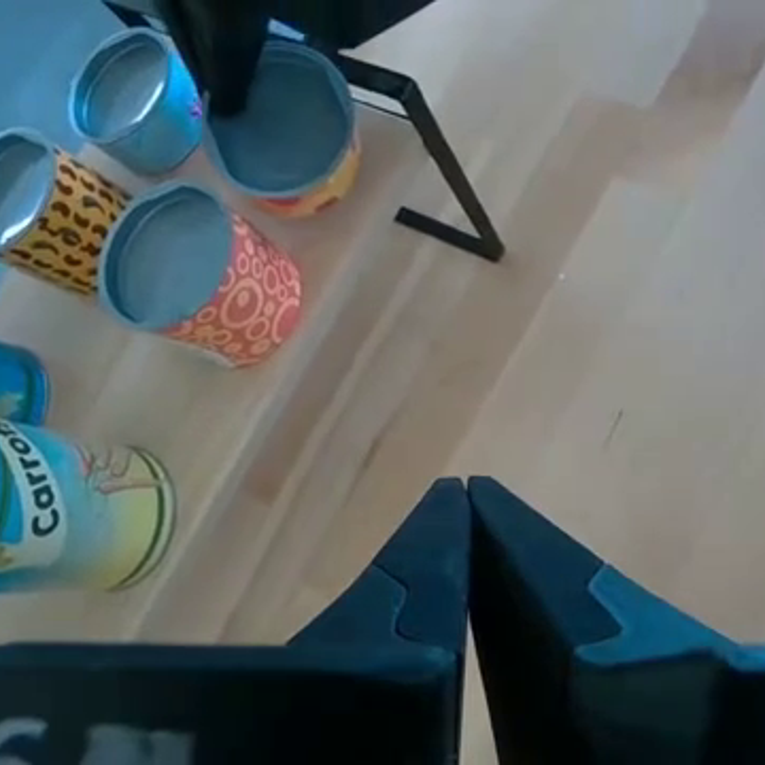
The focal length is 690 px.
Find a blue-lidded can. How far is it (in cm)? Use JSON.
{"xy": [137, 113], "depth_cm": 34.5}
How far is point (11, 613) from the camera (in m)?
0.33
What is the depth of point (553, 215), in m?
0.44
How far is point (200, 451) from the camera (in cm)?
31.6
